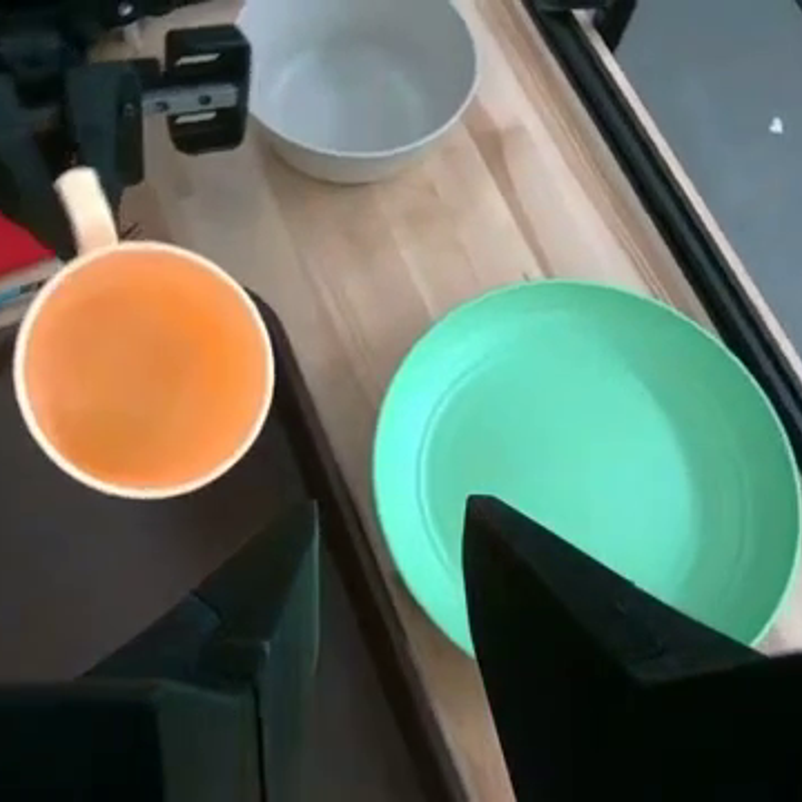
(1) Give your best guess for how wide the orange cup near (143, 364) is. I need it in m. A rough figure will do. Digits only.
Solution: 0.08
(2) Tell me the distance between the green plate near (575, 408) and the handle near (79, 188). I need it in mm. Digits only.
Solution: 340
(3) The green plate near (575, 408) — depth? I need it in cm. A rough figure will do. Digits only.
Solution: 47
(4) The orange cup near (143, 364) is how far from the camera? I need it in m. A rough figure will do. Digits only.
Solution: 0.25
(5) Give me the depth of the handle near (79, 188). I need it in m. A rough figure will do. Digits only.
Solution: 0.25
